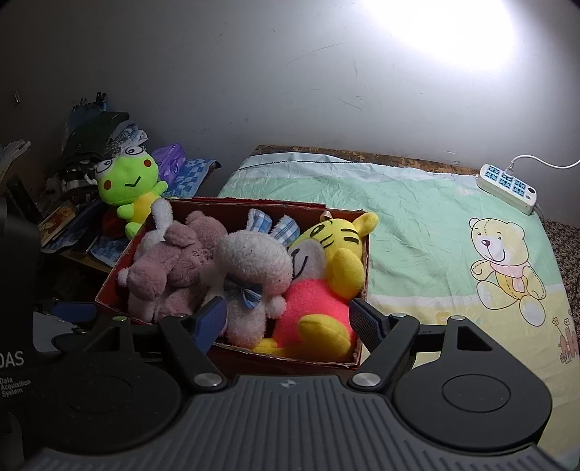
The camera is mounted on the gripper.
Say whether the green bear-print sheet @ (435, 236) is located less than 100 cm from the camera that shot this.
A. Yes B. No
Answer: A. Yes
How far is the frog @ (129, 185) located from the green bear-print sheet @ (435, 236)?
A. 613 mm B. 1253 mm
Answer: A. 613 mm
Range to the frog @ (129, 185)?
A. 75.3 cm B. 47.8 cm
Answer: B. 47.8 cm
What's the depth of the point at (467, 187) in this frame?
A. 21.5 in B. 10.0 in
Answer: A. 21.5 in
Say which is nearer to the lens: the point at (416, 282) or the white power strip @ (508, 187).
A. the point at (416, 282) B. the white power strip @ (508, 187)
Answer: A. the point at (416, 282)
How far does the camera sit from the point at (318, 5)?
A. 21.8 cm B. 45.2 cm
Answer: B. 45.2 cm
